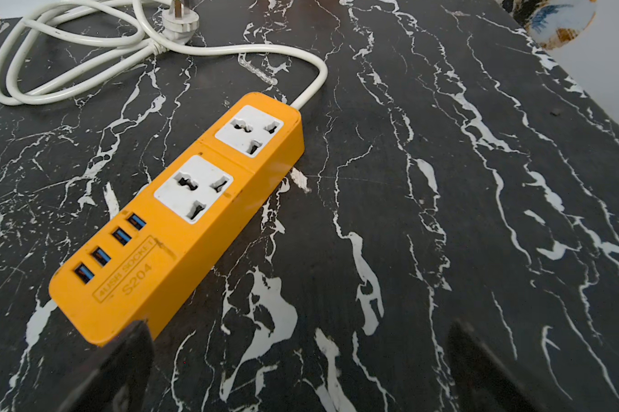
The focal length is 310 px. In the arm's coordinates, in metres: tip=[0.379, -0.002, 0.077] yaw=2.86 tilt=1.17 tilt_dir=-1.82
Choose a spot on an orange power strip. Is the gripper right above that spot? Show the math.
Orange power strip: at (180, 216)
Where the gripper would land: (311, 372)
Gap right in the image ~ -0.068 m
Gap up in the image ~ 0.061 m
Image right, in the arm's axes = (cos(yaw), sin(yaw)) = (cos(2.86), sin(2.86)) = (-0.961, 0.278)
Image up, in the arm's axes = (-sin(yaw), cos(yaw)) = (-0.278, -0.961)
Move = gap right * image right + gap up * image up = -0.068 * (-0.961, 0.278) + 0.061 * (-0.278, -0.961) = (0.048, -0.078) m
Target = tip + move = (0.379, -0.002) + (0.048, -0.078) = (0.427, -0.080) m
Distance to move = sqrt(0.048**2 + (-0.078)**2) = 0.092 m
Lined up (within 0.02 m)? 0.092 >= 0.02, so no
